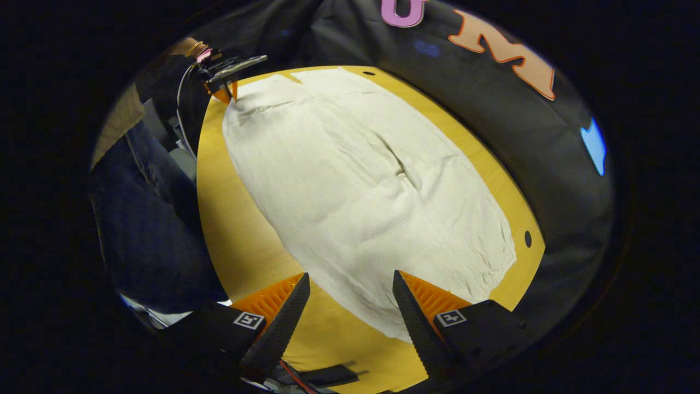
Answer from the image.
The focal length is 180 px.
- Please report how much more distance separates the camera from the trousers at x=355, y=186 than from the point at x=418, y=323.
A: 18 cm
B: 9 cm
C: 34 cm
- A: 18 cm
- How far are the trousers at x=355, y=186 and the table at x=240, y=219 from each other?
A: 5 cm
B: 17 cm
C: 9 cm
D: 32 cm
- B: 17 cm
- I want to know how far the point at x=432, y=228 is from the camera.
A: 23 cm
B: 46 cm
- A: 23 cm
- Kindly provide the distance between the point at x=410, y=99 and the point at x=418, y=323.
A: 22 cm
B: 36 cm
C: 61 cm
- C: 61 cm
